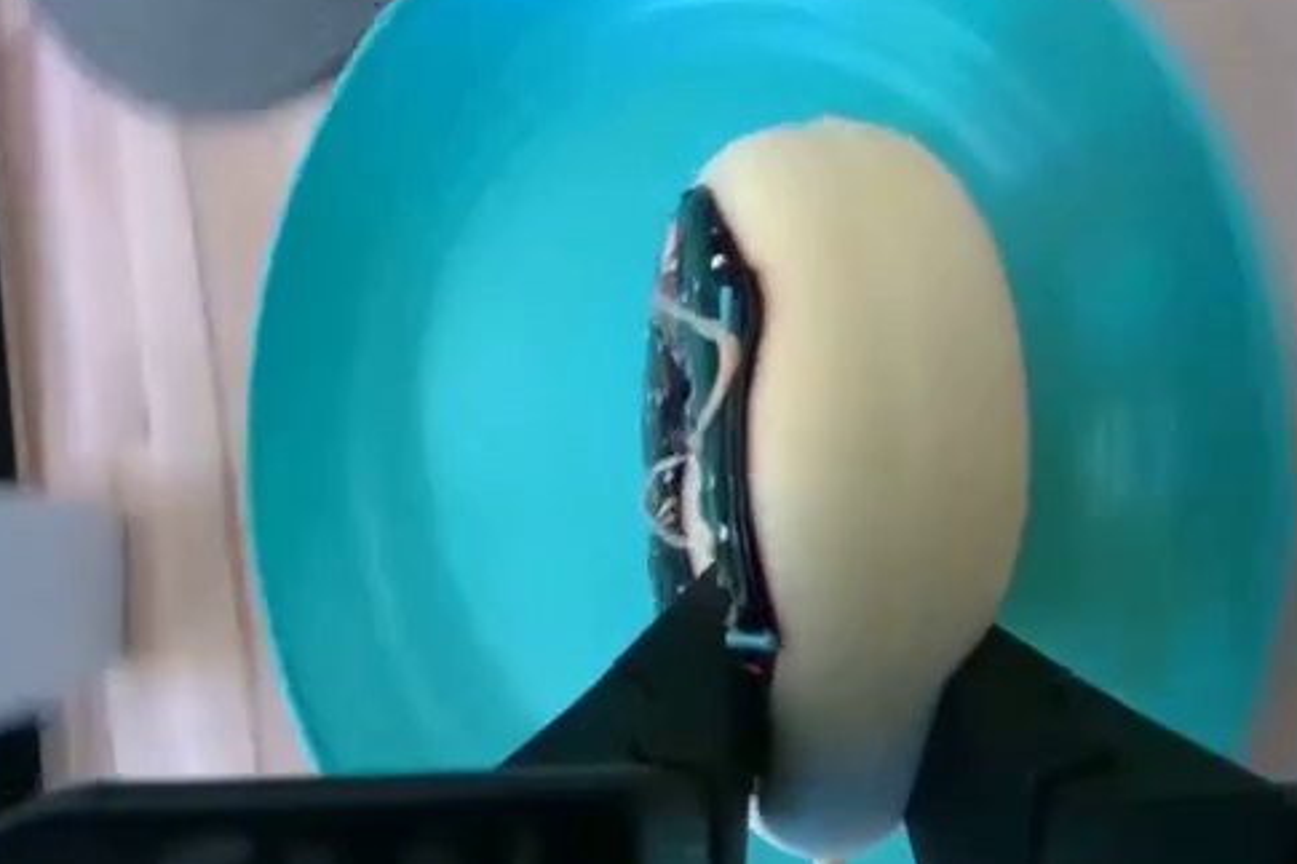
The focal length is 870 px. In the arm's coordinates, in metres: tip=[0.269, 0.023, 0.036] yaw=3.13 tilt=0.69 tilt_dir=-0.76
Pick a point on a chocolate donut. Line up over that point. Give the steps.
Chocolate donut: pixel (849, 469)
Spot straight below the gripper: (940, 587)
Gap right in the image ≈ 0.019 m (measured parallel to the ground, though from here the point appears left of the landing spot)
Gap up in the image ≈ 0.014 m
Image right, in the arm's axes = (cos(yaw), sin(yaw)) = (cos(3.13), sin(3.13)) = (-1.000, 0.012)
Image up, in the arm's axes = (-sin(yaw), cos(yaw)) = (-0.012, -1.000)
Move = gap right × image right + gap up × image up = 0.019 × (-1.000, 0.012) + 0.014 × (-0.012, -1.000) = (-0.019, -0.014) m
New position = tip + move = (0.269, 0.023) + (-0.019, -0.014) = (0.250, 0.009) m
Distance to move = √((-0.019)² + (-0.014)²) = 0.024 m
Already lined up (within 0.02 m)? 0.024 ≥ 0.02, so no
